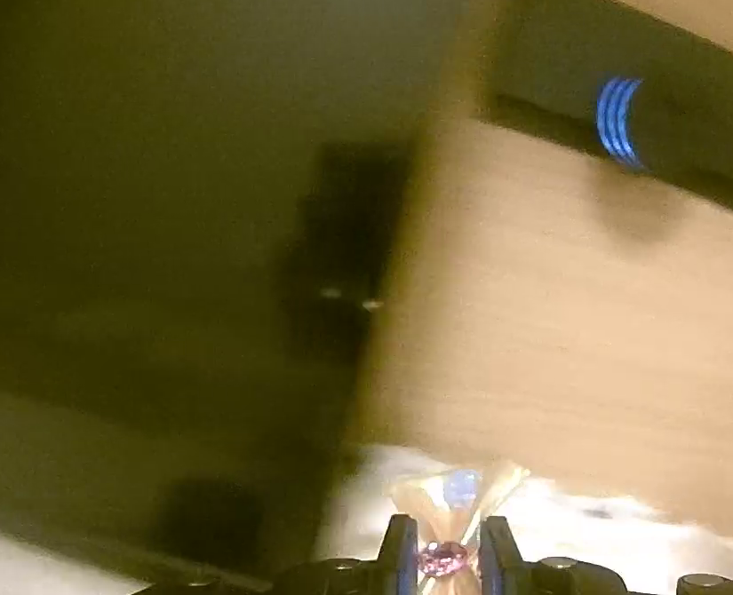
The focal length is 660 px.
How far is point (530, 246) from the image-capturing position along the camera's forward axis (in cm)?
35.6

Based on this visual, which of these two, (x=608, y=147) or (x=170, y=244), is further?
(x=608, y=147)

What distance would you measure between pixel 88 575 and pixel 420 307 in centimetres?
23.3

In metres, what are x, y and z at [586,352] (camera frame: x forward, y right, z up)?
(0.373, 0.129, -0.031)

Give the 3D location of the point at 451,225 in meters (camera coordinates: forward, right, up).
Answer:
(0.353, 0.045, 0.039)

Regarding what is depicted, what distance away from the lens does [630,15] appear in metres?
0.30

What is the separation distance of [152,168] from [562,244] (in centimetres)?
22.6

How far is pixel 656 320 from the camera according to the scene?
365 millimetres

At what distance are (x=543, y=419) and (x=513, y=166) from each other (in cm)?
15.3

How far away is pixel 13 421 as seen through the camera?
9.50 inches

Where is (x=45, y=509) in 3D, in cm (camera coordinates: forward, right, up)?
(24.9, -14.0, -8.5)

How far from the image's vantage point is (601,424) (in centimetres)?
38.6

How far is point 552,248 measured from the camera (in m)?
0.36

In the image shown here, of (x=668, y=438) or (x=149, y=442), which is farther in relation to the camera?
(x=668, y=438)

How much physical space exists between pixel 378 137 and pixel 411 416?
0.21 m

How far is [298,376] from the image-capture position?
23.4 cm

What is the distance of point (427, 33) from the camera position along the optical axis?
0.21m

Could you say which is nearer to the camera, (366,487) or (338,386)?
(338,386)

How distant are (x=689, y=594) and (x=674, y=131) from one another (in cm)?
28.8

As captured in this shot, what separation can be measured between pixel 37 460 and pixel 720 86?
0.37 meters

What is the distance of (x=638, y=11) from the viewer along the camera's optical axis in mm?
297
